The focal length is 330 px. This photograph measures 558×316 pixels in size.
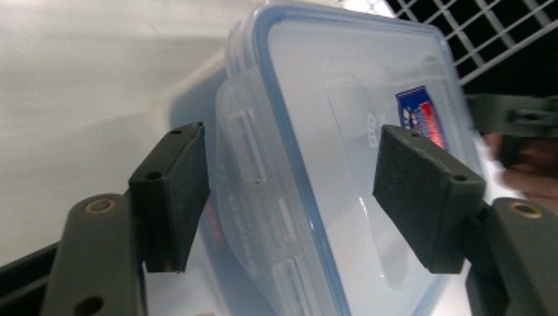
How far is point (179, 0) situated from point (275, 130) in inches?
7.28

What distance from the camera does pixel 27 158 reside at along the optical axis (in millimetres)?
129

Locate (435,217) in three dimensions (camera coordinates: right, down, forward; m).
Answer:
(0.039, 0.015, 0.083)

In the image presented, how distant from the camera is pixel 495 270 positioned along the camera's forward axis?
0.07m

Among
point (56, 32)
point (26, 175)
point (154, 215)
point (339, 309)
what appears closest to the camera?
point (154, 215)

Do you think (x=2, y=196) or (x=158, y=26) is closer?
(x=2, y=196)

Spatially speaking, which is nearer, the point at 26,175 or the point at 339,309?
the point at 339,309

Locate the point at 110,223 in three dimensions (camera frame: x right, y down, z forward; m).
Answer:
(-0.035, 0.013, 0.066)

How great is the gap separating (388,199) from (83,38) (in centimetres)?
17.3

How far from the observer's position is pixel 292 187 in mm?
105

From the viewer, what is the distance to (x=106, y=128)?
156 millimetres

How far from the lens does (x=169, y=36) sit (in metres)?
0.21

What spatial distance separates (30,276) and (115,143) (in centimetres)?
9.8

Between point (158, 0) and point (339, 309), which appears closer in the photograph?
point (339, 309)

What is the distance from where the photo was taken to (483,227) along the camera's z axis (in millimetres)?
75

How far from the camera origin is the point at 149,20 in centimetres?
20.8

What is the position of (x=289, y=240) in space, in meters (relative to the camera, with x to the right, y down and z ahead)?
(0.003, 0.027, 0.109)

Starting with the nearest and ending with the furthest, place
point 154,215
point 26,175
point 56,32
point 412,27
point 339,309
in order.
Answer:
point 154,215 → point 339,309 → point 26,175 → point 56,32 → point 412,27

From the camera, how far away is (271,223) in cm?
11.2

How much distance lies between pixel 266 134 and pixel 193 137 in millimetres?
24

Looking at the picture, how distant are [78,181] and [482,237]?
0.482 ft

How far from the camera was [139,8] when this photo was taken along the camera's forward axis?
20.7 cm
